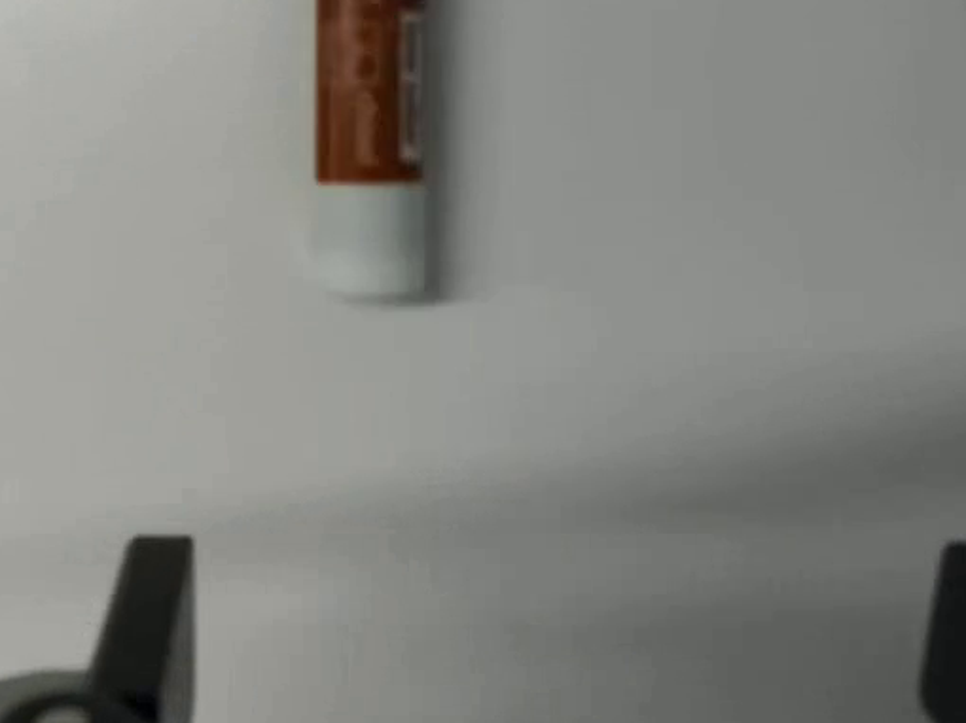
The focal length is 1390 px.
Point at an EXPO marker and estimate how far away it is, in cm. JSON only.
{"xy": [372, 19], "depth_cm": 20.7}
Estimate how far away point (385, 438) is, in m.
0.234
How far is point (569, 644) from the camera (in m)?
0.240
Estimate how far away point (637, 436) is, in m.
0.229
